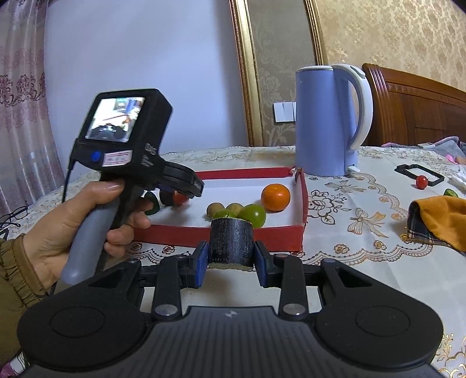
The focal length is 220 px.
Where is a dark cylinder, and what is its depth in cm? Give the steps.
Pixel: (232, 235)
Edge pixels: (230, 268), (233, 218)
Size in the image = √((233 - 230)² + (268 - 218)²) = 50 px
Real size ≈ 3.1 cm
Distance from the camera = focal length · real size / size in the image = 220 · 3.1 / 50 = 13.6 cm
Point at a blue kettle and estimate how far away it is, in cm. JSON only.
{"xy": [329, 137], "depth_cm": 39.3}
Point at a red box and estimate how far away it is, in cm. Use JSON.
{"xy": [241, 188], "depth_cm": 40.6}
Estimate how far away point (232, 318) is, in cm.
5.3
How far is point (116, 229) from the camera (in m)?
0.18
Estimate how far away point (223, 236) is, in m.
0.13
